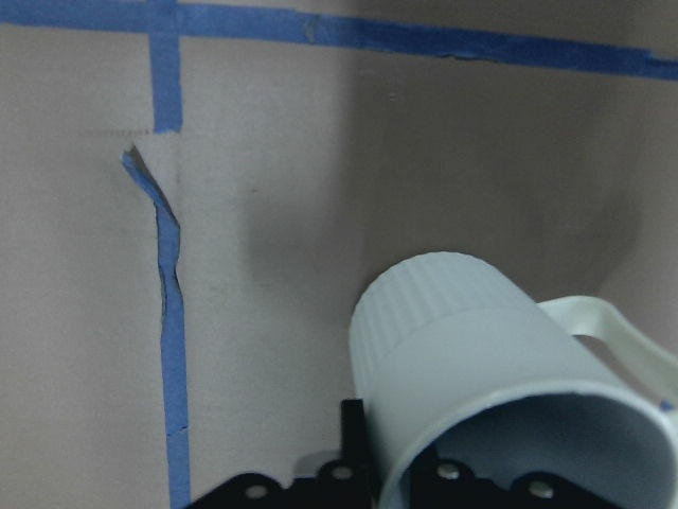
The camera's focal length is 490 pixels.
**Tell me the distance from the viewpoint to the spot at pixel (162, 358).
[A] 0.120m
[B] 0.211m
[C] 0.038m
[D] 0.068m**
B

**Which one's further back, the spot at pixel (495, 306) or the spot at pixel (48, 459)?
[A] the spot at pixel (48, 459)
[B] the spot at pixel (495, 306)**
A

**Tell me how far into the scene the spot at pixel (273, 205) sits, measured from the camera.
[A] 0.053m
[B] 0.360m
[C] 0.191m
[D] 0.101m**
C

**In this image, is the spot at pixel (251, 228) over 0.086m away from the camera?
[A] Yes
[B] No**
A

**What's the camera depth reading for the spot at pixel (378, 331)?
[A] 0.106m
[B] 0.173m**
B

